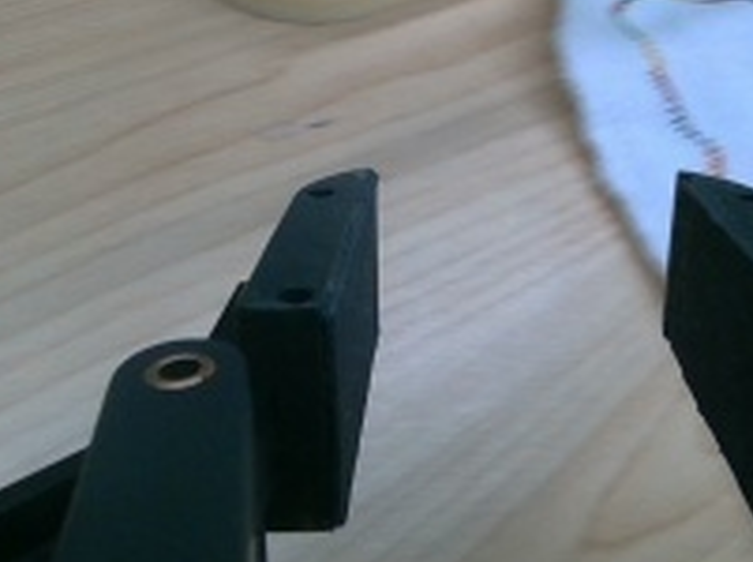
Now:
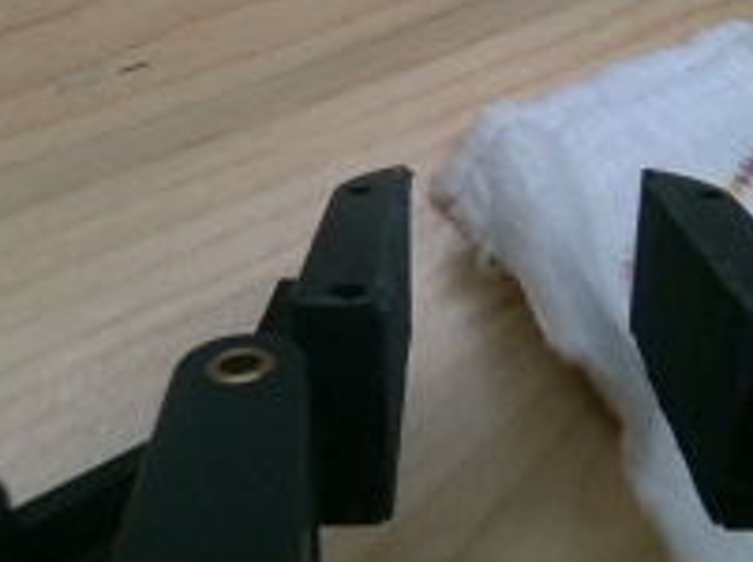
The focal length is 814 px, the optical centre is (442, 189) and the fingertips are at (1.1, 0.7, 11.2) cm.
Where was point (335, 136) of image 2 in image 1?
[481, 177]
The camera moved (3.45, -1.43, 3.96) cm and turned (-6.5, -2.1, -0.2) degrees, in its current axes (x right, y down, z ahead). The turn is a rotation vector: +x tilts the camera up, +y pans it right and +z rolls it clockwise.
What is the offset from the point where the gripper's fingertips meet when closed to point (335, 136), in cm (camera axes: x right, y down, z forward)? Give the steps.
Same point in image 1: (481, 177)
Lens distortion: small
Corrected for the turn = (481, 177) rotated by (6.5, 2.1, 0.2) degrees = (512, 84)
Disparity in x = 512 - 335 = 177 px
Pixels from centre = 512 - 442 = 70 px
Depth = (focal length * move right - pixels from centre * move ahead) / disparity = (814 * 3.45 - 70 * 3.96) / 177 = (2808.3 - 277.2) / 177 = 2531.1 / 177 = 14.3 cm
Right of the camera = (x - centre x) * depth / focal length = (335 - 442) * 14.3 / 814 = -1.9 cm
Down from the camera = (y - centre y) * depth / focal length = (136 - 189) * 14.3 / 814 = -0.9 cm
Offset = (right, down, depth) - fingertips = (-1.9, -0.9, 14.3) - (1.1, 0.7, 11.2) = (-3.0, -1.6, 3.1) cm
Between the fingers? no
